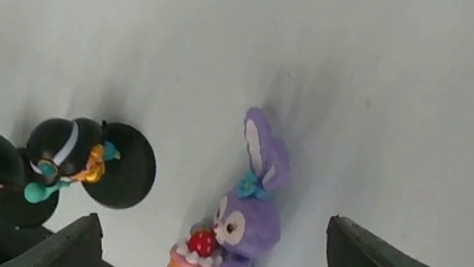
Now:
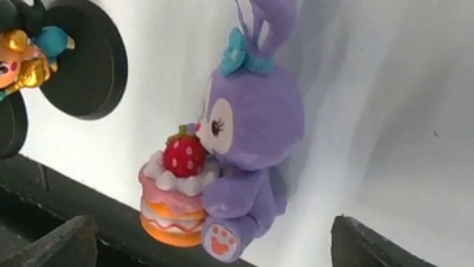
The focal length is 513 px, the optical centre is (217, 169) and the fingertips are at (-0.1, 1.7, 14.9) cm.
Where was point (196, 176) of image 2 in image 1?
[211, 257]
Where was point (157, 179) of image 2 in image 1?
[186, 256]
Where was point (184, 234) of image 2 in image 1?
out of view
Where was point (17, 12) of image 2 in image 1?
[101, 132]
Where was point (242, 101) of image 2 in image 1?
[250, 214]
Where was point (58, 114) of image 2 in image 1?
[90, 201]
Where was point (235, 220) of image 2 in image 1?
out of view
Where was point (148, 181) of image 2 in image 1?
[178, 256]
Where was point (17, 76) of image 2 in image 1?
[87, 174]
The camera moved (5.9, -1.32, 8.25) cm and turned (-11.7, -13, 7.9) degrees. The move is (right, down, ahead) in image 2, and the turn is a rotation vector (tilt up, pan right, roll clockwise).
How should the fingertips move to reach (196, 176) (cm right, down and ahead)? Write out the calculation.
In image 1: (211, 257)
Lens distortion: small
With the camera's turn undone = (211, 257) rotated by (11.7, 13, -7.9) degrees = (334, 144)
Shift in x = 334 − 196 = 138 px
Pixels from centre = 334 − 217 = 117 px
Depth = (focal length × move right − pixels from centre × move ahead) ÷ shift = (513 × 5.9 − 117 × 8.25) ÷ 138 = (3026.7 − 965.25) ÷ 138 = 2061.45 ÷ 138 = 14.9 cm
Right of the camera = (x − centre x) × depth ÷ focal length = (196 − 217) × 14.9 ÷ 513 = -0.6 cm
Down from the camera = (y − centre y) × depth ÷ focal length = (176 − 169) × 14.9 ÷ 513 = 0.2 cm
Offset = (right, down, depth) − fingertips = (-0.6, 0.2, 14.9) − (-0.1, 1.7, 14.9) = (-0.5, -1.5, 0.0) cm
Between the fingers? maybe
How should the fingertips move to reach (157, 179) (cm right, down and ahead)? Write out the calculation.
In image 1: (186, 256)
Lens distortion: small
With the camera's turn undone = (186, 256) rotated by (11.7, 13, -7.9) degrees = (308, 146)
Shift in x = 308 − 157 = 151 px
Pixels from centre = 308 − 217 = 91 px
Depth = (focal length × move right − pixels from centre × move ahead) ÷ shift = (513 × 5.9 − 91 × 8.25) ÷ 151 = (3026.7 − 750.75) ÷ 151 = 2275.95 ÷ 151 = 15.1 cm
Right of the camera = (x − centre x) × depth ÷ focal length = (157 − 217) × 15.1 ÷ 513 = -1.8 cm
Down from the camera = (y − centre y) × depth ÷ focal length = (179 − 169) × 15.1 ÷ 513 = 0.3 cm
Offset = (right, down, depth) − fingertips = (-1.8, 0.3, 15.1) − (-0.1, 1.7, 14.9) = (-1.7, -1.4, 0.2) cm
Between the fingers? maybe
